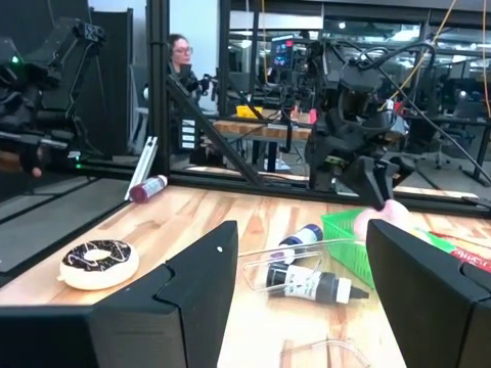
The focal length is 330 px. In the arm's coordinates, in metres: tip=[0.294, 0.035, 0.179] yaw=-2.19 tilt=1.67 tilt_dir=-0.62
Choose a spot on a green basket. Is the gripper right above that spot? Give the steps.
Green basket: at (347, 251)
Spot straight below the gripper: below the picture
Gap right in the picture ≈ 0.089 m
Gap up in the picture ≈ 0.309 m
Picture right, in the arm's axes = (cos(yaw), sin(yaw)) = (cos(-2.19), sin(-2.19)) = (-0.580, -0.814)
Picture up, in the arm's axes = (-sin(yaw), cos(yaw)) = (0.814, -0.580)
Move = gap right · picture right + gap up · picture up = 0.089 · (-0.580, -0.814) + 0.309 · (0.814, -0.580) = (0.200, -0.252) m
New position = tip + move = (0.294, 0.035) + (0.200, -0.252) = (0.494, -0.217) m
Length of the move = √(0.200² + (-0.252)²) = 0.322 m
Lined up (within 0.02 m)? 0.322 ≥ 0.02, so no
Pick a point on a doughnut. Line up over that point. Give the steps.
Doughnut: at (99, 264)
Spot straight below the gripper: below the picture
Gap right in the picture ≈ -0.210 m
Gap up in the picture ≈ 0.242 m
Picture right, in the arm's axes = (cos(yaw), sin(yaw)) = (cos(-2.19), sin(-2.19)) = (-0.580, -0.814)
Picture up, in the arm's axes = (-sin(yaw), cos(yaw)) = (0.814, -0.580)
Move = gap right · picture right + gap up · picture up = -0.210 · (-0.580, -0.814) + 0.242 · (0.814, -0.580) = (0.319, 0.031) m
New position = tip + move = (0.294, 0.035) + (0.319, 0.031) = (0.613, 0.066) m
Length of the move = √(0.319² + 0.031²) = 0.321 m
Lined up before the move (within 0.02 m)? 0.321 ≥ 0.02, so no
